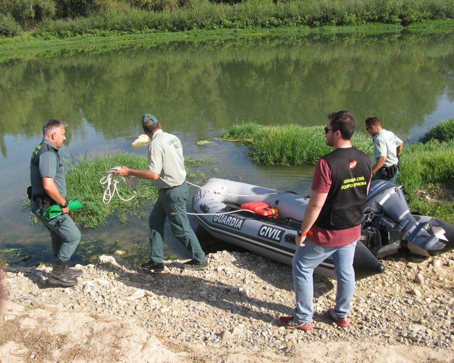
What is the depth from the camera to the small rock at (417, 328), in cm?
332.0
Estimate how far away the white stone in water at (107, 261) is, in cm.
472.7
